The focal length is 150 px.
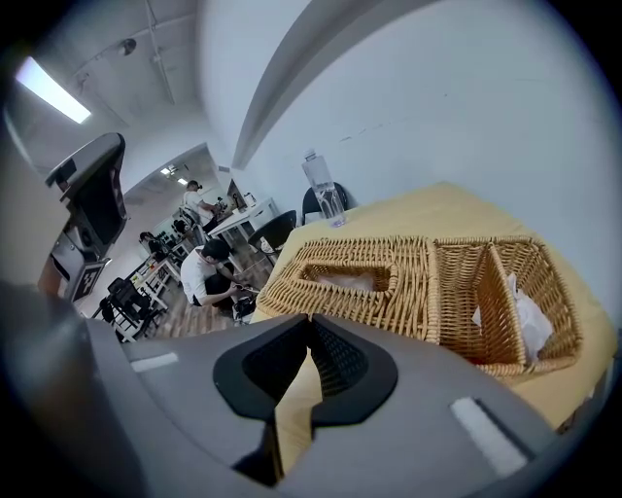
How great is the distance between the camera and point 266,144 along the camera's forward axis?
3.787 feet

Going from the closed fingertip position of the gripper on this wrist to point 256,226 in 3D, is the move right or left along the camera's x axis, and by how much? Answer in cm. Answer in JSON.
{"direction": "left", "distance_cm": 59.8}

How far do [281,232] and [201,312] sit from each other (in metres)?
1.539

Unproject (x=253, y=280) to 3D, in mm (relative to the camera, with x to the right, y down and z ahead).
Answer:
(-740, 449, 1706)

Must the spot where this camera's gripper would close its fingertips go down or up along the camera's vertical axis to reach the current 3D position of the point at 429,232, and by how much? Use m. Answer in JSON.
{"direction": "up", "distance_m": 0.076}

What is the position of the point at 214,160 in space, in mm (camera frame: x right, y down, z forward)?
(-1610, -1368, 1935)

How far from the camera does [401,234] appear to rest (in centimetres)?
29.6

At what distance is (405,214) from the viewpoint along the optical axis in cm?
34.6

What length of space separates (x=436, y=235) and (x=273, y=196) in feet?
5.981

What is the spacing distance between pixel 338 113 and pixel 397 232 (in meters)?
0.615

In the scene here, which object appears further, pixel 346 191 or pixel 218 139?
pixel 218 139

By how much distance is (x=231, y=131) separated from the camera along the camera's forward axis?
46.74 inches

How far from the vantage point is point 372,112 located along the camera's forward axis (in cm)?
43.1

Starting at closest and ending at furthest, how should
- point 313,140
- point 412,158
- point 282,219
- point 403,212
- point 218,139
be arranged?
1. point 403,212
2. point 412,158
3. point 313,140
4. point 282,219
5. point 218,139

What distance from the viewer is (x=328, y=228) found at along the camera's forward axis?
0.465m

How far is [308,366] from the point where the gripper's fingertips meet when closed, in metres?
0.150

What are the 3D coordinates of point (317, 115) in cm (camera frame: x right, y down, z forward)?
(2.0, -66.4, 61.5)

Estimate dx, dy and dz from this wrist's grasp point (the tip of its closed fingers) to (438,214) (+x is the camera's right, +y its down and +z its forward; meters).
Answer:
(0.307, -0.124, 0.179)

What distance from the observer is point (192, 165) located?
3956 millimetres

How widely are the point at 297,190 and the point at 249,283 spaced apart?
1.229 m

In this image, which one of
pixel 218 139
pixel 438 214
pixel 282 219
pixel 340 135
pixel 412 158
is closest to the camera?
pixel 438 214

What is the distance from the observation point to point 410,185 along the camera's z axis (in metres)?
0.506

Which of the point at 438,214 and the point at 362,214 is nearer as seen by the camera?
the point at 438,214

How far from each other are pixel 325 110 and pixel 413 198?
0.594m

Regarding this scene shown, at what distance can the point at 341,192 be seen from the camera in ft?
2.553

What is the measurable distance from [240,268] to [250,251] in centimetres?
61.4

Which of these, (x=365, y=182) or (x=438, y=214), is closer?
(x=438, y=214)
